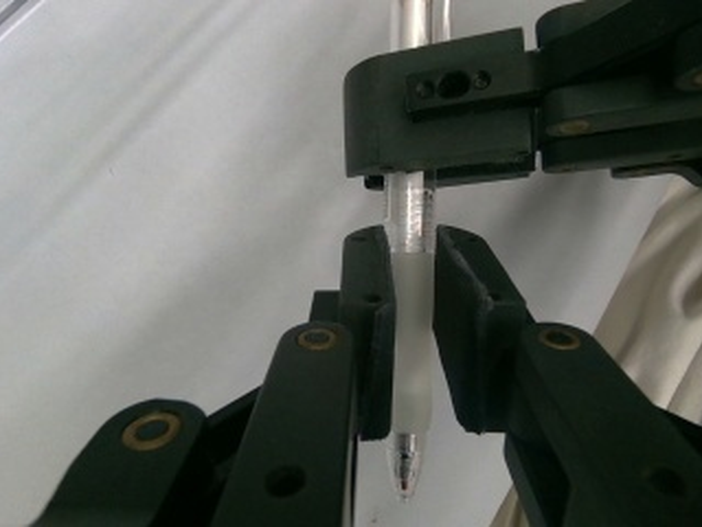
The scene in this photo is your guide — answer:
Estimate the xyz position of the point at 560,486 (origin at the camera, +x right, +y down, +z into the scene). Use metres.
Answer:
(0.030, 0.031, 0.065)

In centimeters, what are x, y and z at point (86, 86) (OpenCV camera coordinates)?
(-7.6, -5.1, 14.2)

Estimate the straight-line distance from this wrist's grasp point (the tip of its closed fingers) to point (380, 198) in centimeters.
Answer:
5.8

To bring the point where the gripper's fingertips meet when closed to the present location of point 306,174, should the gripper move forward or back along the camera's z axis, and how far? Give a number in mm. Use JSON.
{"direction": "forward", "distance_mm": 47}

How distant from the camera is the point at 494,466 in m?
0.166

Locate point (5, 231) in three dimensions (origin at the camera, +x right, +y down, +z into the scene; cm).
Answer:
(-9.3, -0.9, 13.3)

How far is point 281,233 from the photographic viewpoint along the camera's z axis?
0.153 m

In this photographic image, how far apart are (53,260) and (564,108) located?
0.437 feet

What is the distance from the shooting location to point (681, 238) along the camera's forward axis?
19.9 cm

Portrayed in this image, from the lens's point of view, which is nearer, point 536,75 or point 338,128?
point 536,75

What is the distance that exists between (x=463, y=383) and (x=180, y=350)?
90 millimetres

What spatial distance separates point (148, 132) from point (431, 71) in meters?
0.101

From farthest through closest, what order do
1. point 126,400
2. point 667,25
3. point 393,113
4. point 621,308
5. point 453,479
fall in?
point 621,308 → point 453,479 → point 126,400 → point 393,113 → point 667,25

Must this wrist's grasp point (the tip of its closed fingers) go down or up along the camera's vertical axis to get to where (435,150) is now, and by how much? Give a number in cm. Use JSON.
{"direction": "up", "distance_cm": 2.2}

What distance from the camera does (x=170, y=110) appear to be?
148 mm

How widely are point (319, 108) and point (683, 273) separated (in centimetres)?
16.7

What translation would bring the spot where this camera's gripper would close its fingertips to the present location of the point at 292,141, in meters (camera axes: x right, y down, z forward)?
(-0.035, -0.042, 0.047)

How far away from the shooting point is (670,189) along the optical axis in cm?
20.3

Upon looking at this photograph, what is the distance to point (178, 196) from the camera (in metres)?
0.146

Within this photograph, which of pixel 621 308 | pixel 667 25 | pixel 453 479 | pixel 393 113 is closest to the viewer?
pixel 667 25

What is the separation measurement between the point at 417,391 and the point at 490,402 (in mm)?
19

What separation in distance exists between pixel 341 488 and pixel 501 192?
149 mm

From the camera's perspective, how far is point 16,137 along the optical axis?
0.444ft

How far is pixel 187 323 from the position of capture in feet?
0.469

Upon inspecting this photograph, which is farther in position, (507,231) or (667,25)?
(507,231)

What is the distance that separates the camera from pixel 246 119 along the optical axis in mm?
154

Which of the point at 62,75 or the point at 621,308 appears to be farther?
the point at 621,308
